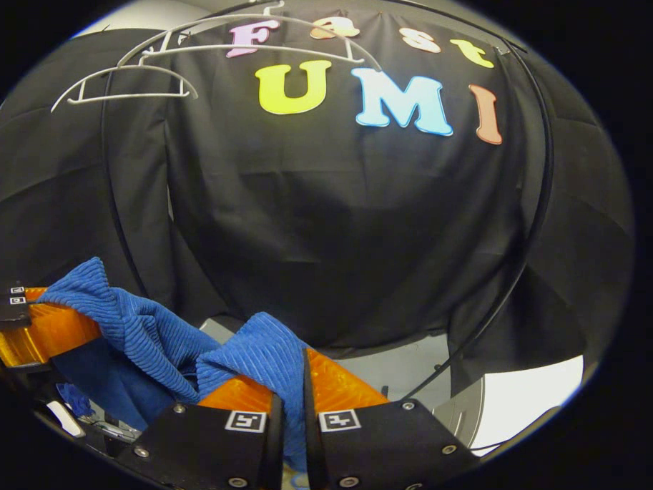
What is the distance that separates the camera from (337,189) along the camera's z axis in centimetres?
73.7

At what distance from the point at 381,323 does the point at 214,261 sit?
2.623 feet

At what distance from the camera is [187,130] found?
0.707 meters

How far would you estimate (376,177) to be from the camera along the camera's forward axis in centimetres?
71.5

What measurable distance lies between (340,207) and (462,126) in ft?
1.915

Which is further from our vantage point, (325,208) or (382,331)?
(382,331)

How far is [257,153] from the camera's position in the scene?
2.355 feet

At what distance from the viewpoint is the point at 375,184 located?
72.3 centimetres

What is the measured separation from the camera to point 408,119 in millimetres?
631

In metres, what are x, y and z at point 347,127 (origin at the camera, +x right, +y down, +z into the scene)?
(0.084, -0.435, 0.664)

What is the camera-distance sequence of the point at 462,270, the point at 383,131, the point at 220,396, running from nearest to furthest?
the point at 220,396 → the point at 383,131 → the point at 462,270

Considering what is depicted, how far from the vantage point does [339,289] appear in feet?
2.910

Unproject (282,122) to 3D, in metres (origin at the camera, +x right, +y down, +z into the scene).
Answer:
(-0.136, -0.477, 0.672)

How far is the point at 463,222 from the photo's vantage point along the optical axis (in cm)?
76.2

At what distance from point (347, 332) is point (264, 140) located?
0.976 metres

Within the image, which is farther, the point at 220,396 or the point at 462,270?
the point at 462,270

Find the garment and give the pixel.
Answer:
(149, 327)

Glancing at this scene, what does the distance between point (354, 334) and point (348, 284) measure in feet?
1.084
